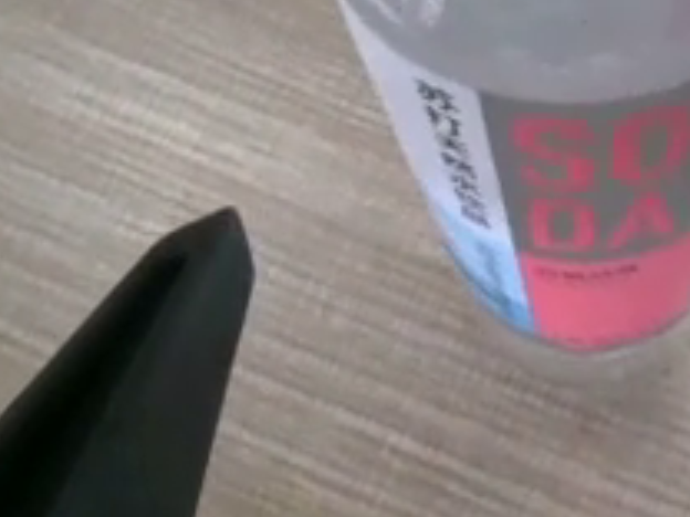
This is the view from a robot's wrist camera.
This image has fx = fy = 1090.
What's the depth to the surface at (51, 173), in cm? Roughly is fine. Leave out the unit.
28
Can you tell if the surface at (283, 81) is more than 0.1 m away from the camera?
yes
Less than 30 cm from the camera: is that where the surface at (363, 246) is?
yes
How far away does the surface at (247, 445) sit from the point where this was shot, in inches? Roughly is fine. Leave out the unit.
10
